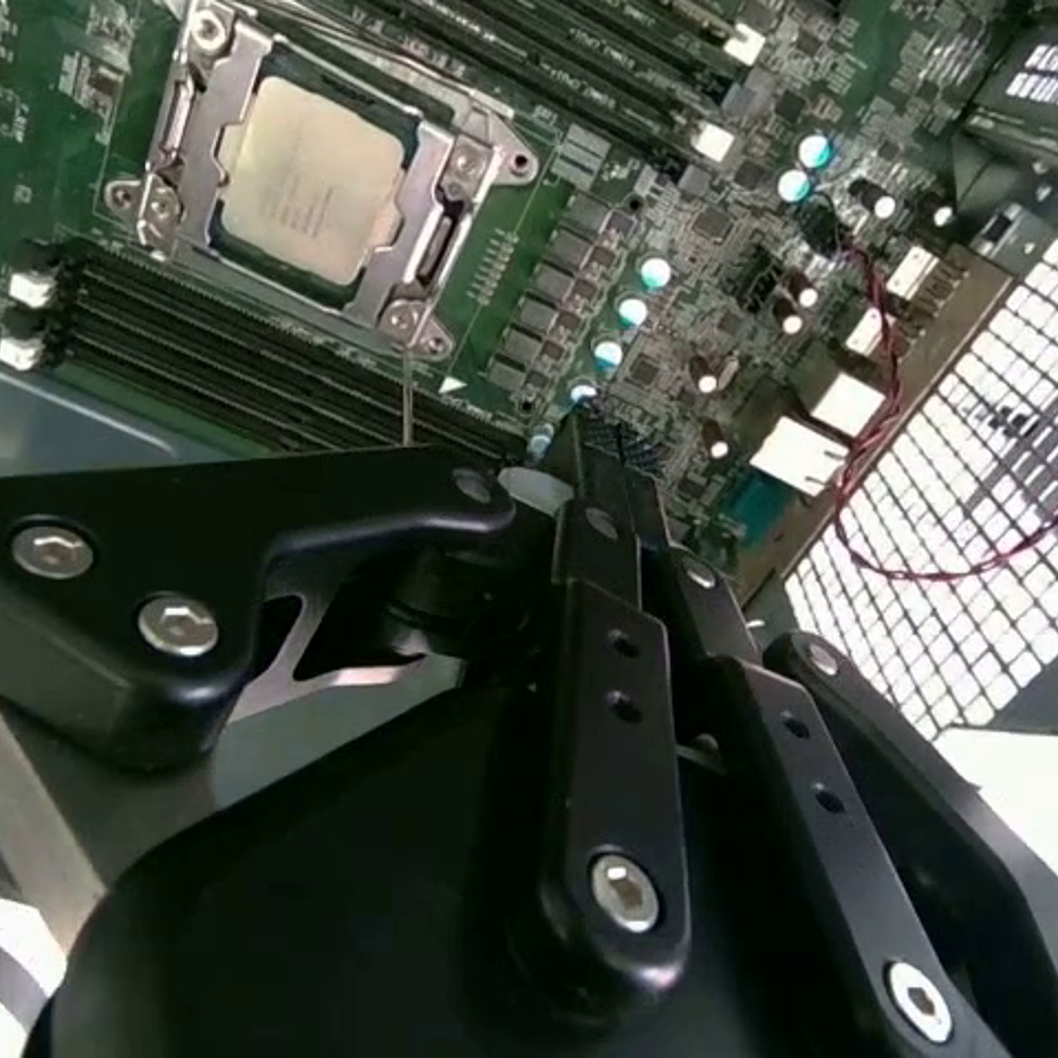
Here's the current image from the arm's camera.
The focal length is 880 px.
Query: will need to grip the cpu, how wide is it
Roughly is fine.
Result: About 0.05 metres.
